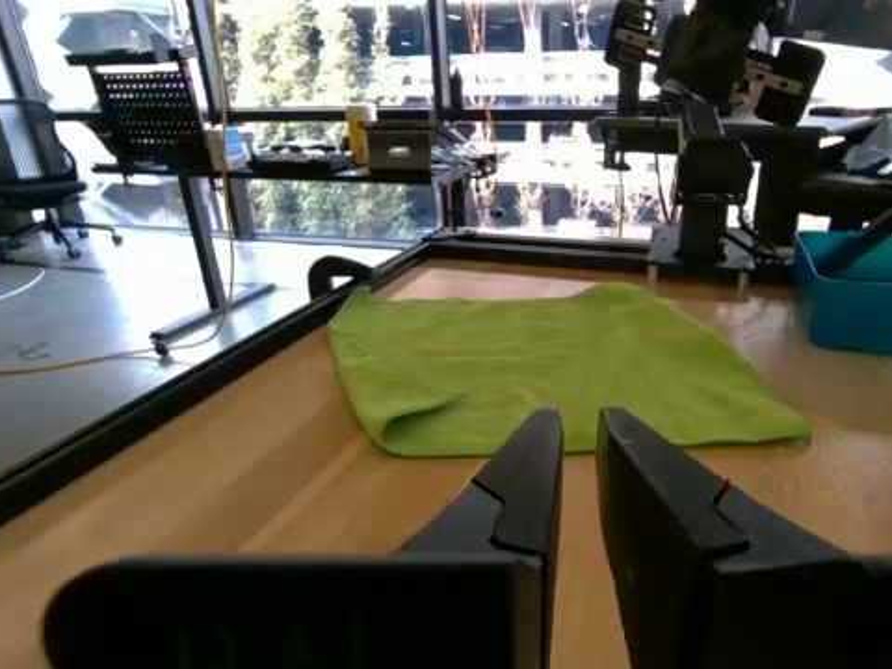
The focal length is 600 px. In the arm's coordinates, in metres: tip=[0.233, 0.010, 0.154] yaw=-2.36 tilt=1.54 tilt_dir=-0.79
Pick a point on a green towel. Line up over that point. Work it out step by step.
Green towel: at (539, 363)
Spot straight below the gripper: below the picture
Error right in the picture ≈ 0.003 m
Error up in the picture ≈ 0.383 m
Picture right, in the arm's axes = (cos(yaw), sin(yaw)) = (cos(-2.36), sin(-2.36)) = (-0.710, -0.704)
Picture up, in the arm's axes = (-sin(yaw), cos(yaw)) = (0.704, -0.710)
Move = error right · picture right + error up · picture up = 0.003 · (-0.710, -0.704) + 0.383 · (0.704, -0.710) = (0.268, -0.274) m
New position = tip + move = (0.233, 0.010) + (0.268, -0.274) = (0.501, -0.264) m
Distance to move = √(0.268² + (-0.274)²) = 0.383 m
Lined up before moving (within 0.02 m)? 0.383 ≥ 0.02, so no
